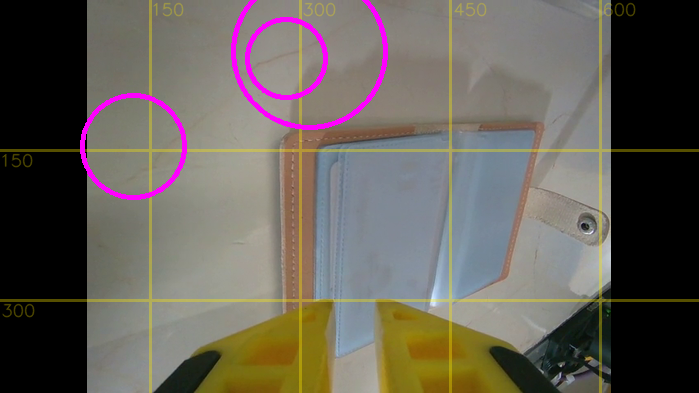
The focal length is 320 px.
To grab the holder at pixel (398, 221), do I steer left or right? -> right
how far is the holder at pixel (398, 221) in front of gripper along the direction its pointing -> around 5.0 cm
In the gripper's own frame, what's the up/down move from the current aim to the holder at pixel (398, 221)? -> up 0.3 cm
